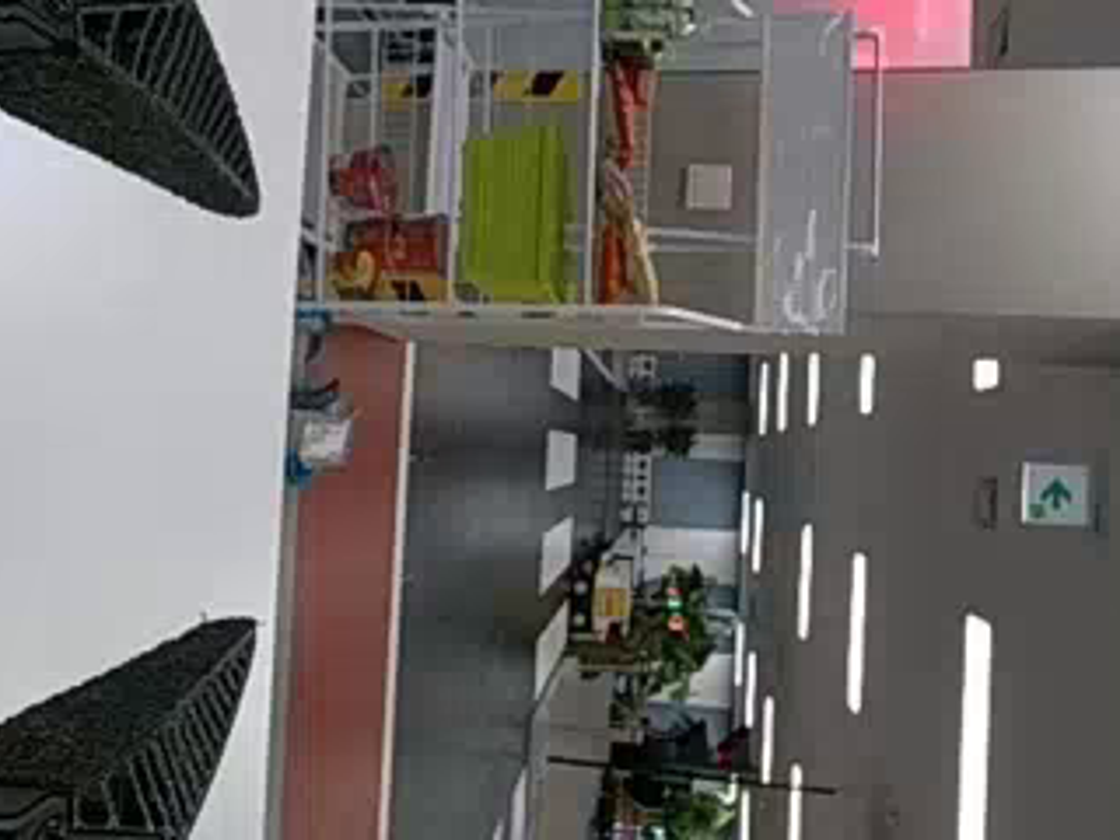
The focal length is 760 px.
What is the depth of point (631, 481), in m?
13.555
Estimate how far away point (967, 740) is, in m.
3.950
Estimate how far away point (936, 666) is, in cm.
457.9
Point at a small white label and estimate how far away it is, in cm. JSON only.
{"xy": [1055, 481], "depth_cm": 284.7}
